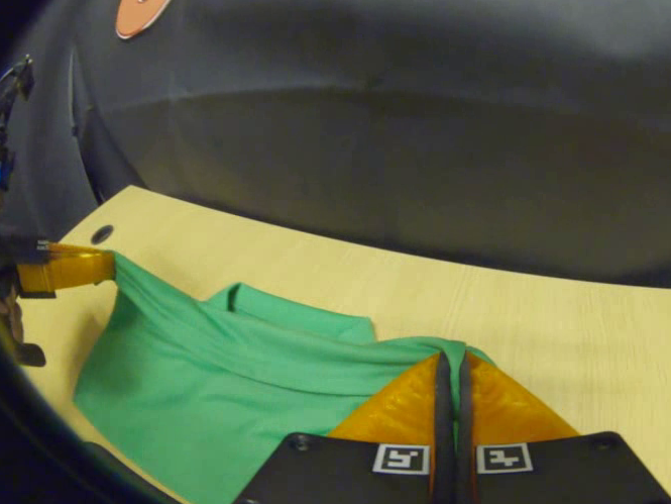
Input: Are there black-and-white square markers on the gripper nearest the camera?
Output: Yes, there is one on each side of it.
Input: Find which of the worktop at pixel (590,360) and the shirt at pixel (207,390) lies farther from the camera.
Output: shirt
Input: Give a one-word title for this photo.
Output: Folding
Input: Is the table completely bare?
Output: No, there is a piece of green fabric on it.
